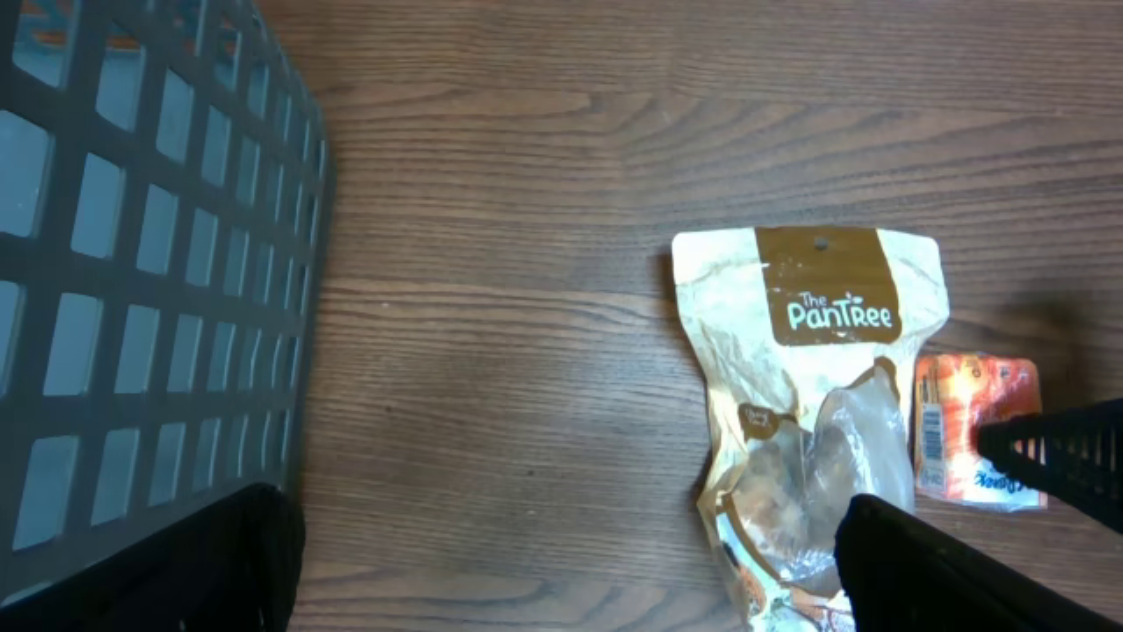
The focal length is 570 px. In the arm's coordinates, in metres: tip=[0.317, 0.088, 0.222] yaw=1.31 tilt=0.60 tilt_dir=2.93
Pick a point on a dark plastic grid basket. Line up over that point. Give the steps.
Dark plastic grid basket: at (169, 169)
Where the gripper would land: (573, 435)
Gap right in the image ≈ -0.125 m
Gap up in the image ≈ 0.089 m
Image right, in the arm's axes = (cos(yaw), sin(yaw)) = (cos(1.31), sin(1.31)) = (0.258, 0.966)
Image up, in the arm's axes = (-sin(yaw), cos(yaw)) = (-0.966, 0.258)
Move = gap right × image right + gap up × image up = -0.125 × (0.258, 0.966) + 0.089 × (-0.966, 0.258) = (-0.118, -0.098) m
Goal = tip + move = (0.317, 0.088) + (-0.118, -0.098) = (0.199, -0.010) m
Distance to move = √((-0.118)² + (-0.098)²) = 0.153 m
Already lined up (within 0.02 m)? 0.153 ≥ 0.02, so no
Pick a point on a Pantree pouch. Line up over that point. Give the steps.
Pantree pouch: at (813, 304)
Where the gripper would land: (573, 435)
Gap right in the image ≈ 0.118 m
Gap up in the image ≈ 0.067 m
Image right, in the arm's axes = (cos(yaw), sin(yaw)) = (cos(1.31), sin(1.31)) = (0.258, 0.966)
Image up, in the arm's axes = (-sin(yaw), cos(yaw)) = (-0.966, 0.258)
Move = gap right × image right + gap up × image up = 0.118 × (0.258, 0.966) + 0.067 × (-0.966, 0.258) = (-0.034, 0.131) m
Goal = tip + move = (0.317, 0.088) + (-0.034, 0.131) = (0.283, 0.219) m
Distance to move = √((-0.034)² + 0.131²) = 0.135 m
Already lined up (within 0.02 m)? 0.135 ≥ 0.02, so no
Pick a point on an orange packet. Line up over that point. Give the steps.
Orange packet: at (976, 388)
Where the gripper would land: (573, 435)
Gap right in the image ≈ 0.209 m
Gap up in the image ≈ 0.027 m
Image right, in the arm's axes = (cos(yaw), sin(yaw)) = (cos(1.31), sin(1.31)) = (0.258, 0.966)
Image up, in the arm's axes = (-sin(yaw), cos(yaw)) = (-0.966, 0.258)
Move = gap right × image right + gap up × image up = 0.209 × (0.258, 0.966) + 0.027 × (-0.966, 0.258) = (0.028, 0.209) m
Goal = tip + move = (0.317, 0.088) + (0.028, 0.209) = (0.345, 0.297) m
Distance to move = √(0.028² + 0.209²) = 0.211 m
Already lined up (within 0.02 m)? 0.211 ≥ 0.02, so no
